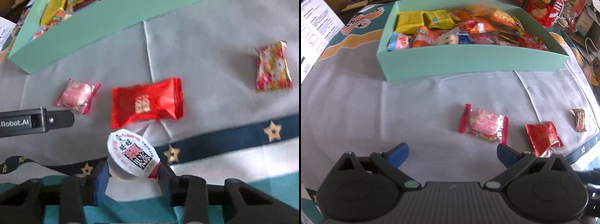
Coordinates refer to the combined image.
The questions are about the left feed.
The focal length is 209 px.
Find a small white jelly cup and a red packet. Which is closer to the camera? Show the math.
Small white jelly cup: at (132, 155), depth ≈ 13.9 cm
Red packet: at (148, 102), depth ≈ 19.1 cm
Depths: 13.9 < 19.1
Answer: small white jelly cup
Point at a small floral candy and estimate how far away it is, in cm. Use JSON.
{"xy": [272, 68], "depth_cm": 15.5}
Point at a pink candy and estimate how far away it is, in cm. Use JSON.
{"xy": [79, 96], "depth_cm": 24.8}
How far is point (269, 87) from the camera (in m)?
0.157
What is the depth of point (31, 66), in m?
0.335
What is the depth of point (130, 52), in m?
0.255
